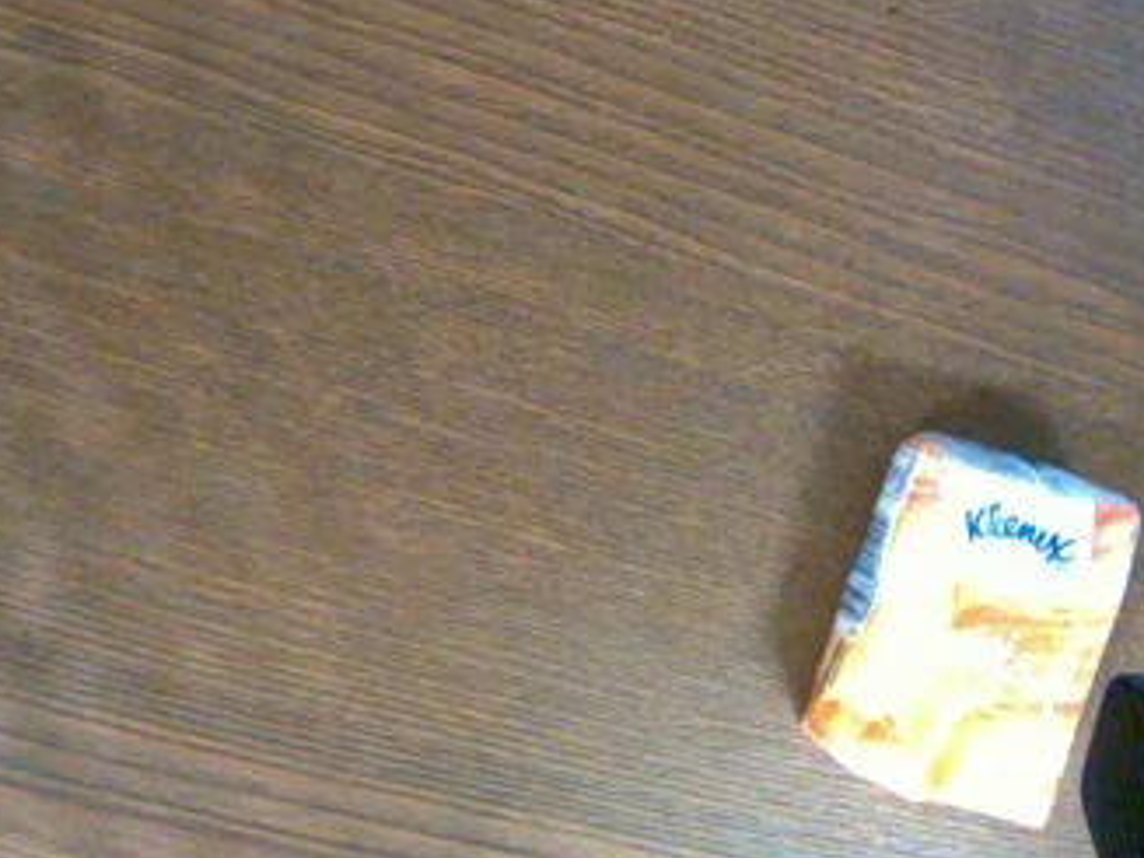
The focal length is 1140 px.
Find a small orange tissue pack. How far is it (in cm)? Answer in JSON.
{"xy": [1002, 541], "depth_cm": 24.8}
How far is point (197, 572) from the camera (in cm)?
26.5
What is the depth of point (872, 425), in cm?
27.3
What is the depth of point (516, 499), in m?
0.269
